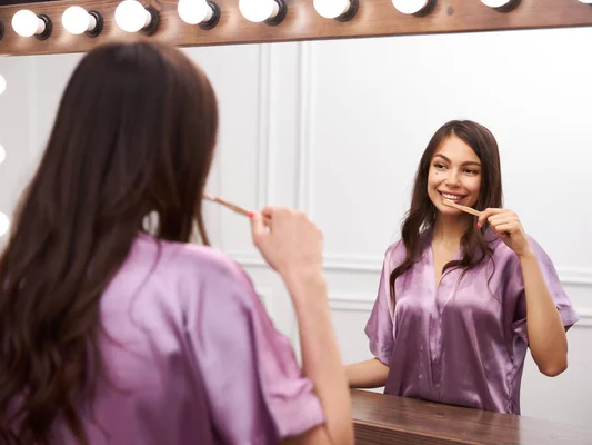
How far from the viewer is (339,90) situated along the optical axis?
105 centimetres

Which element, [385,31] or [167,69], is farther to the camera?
[385,31]

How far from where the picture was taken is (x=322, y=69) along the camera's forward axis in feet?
3.49

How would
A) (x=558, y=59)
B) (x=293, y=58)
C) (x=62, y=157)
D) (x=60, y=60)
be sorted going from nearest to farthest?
(x=62, y=157) < (x=558, y=59) < (x=293, y=58) < (x=60, y=60)

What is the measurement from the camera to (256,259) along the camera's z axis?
42.9 inches

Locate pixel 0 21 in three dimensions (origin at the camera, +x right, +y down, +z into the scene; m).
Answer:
(-0.52, -0.35, 1.35)

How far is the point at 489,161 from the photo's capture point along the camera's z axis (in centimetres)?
96

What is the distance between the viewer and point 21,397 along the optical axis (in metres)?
0.54

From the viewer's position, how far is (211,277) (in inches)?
20.3

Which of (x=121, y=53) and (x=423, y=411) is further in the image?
(x=423, y=411)

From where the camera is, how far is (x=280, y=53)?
3.63 ft

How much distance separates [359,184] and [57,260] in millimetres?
578

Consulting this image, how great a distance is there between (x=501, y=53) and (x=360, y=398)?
1.62ft

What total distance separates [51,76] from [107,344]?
0.90 metres

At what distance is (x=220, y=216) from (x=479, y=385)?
0.43 meters

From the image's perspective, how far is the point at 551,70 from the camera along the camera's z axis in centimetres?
92

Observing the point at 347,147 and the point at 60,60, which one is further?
the point at 60,60

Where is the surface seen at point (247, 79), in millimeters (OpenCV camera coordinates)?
(-72, -211, 1128)

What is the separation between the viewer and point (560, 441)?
3.01 feet

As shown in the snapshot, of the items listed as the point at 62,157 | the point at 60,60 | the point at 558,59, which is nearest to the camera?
the point at 62,157

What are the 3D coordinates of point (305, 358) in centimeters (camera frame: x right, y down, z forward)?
(1, 10, 57)

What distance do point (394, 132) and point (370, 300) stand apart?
0.76ft

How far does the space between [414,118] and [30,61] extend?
71 cm
